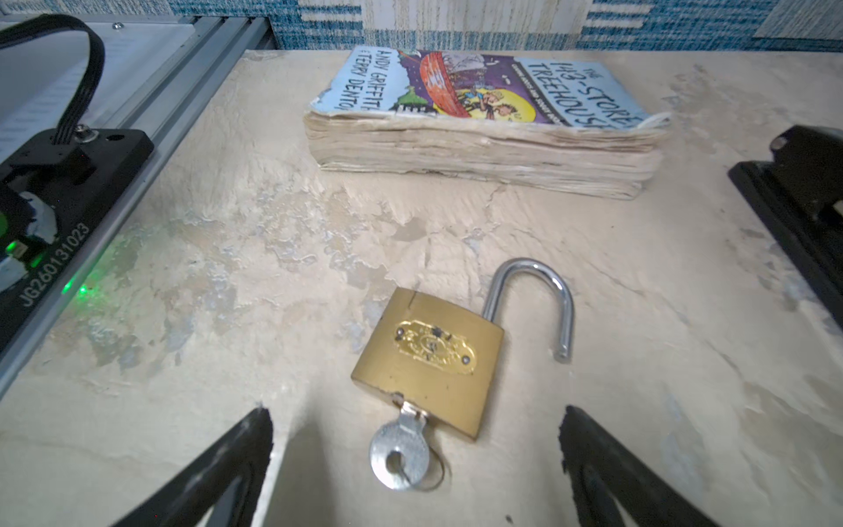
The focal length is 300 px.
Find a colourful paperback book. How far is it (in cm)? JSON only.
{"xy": [463, 84], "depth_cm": 20.0}
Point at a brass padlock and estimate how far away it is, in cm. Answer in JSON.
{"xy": [428, 359], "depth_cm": 10.7}
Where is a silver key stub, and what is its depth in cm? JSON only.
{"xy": [399, 451], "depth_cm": 10.4}
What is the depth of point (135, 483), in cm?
10.0
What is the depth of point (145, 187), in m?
0.18
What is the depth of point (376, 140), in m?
0.17
